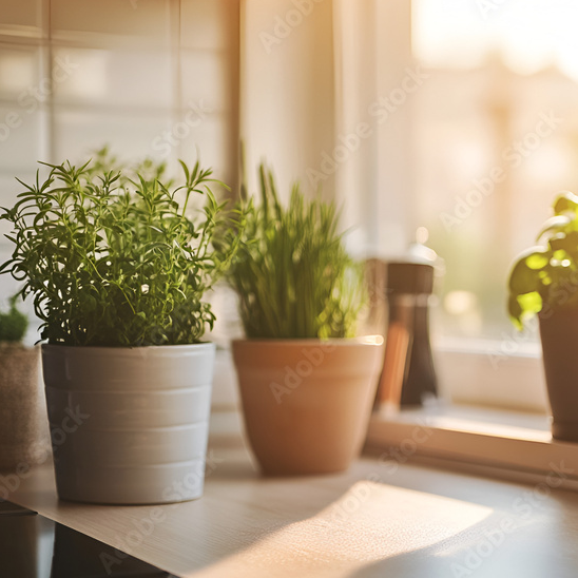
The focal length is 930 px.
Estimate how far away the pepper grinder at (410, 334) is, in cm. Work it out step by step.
Opposite edges: (415, 262), (405, 408)
Real span ≈ 22.0 cm
Span in pixels = √((415 − 405)² + (408 − 262)²) = 146 px
Distance = focal length × real span ÷ span in pixels = 930 × 22.0 ÷ 146 = 140.1 cm
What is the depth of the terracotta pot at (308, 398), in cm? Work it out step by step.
Opposite edges: (231, 354), (383, 354)
Real span ≈ 18.7 cm
Span in pixels = 383 − 231 = 152 px
Distance = focal length × real span ÷ span in pixels = 930 × 18.7 ÷ 152 = 114.4 cm
